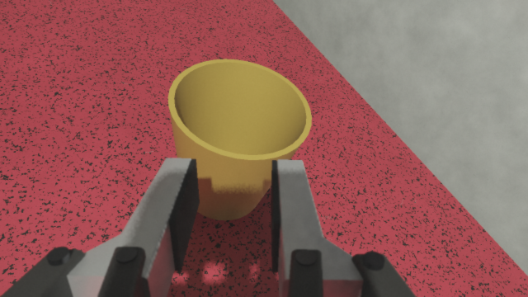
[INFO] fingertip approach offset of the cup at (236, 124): 12 centimeters
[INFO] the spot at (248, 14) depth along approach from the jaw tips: 32 centimeters
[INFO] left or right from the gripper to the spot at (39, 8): Left
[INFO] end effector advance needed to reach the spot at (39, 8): 24 centimeters
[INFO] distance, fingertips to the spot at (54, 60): 24 centimeters
